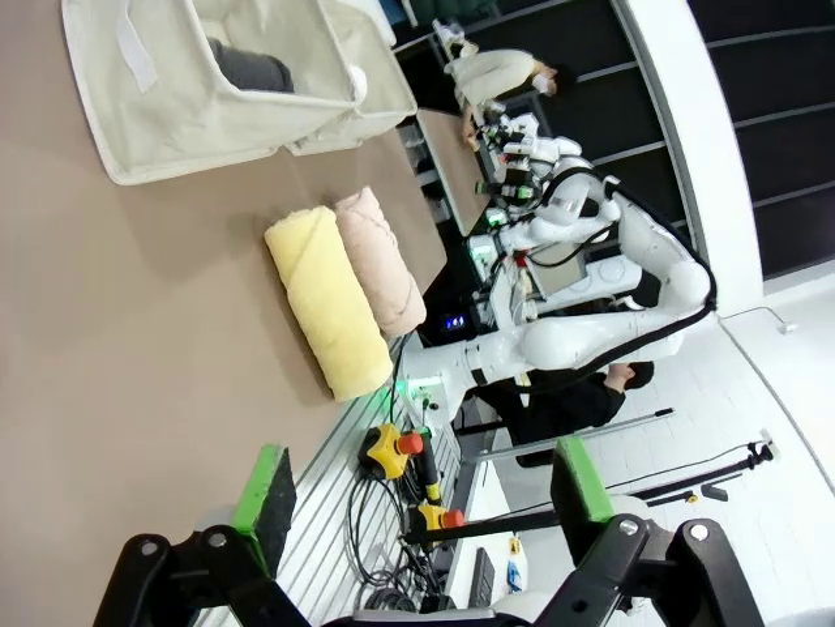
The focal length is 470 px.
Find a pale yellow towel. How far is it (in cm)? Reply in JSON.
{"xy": [326, 297], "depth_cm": 49.3}
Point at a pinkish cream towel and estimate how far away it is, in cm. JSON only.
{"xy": [372, 248], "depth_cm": 64.0}
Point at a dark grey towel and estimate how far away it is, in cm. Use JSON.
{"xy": [251, 71], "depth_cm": 41.2}
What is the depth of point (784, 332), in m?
3.106
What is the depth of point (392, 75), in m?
0.756
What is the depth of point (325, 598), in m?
0.612
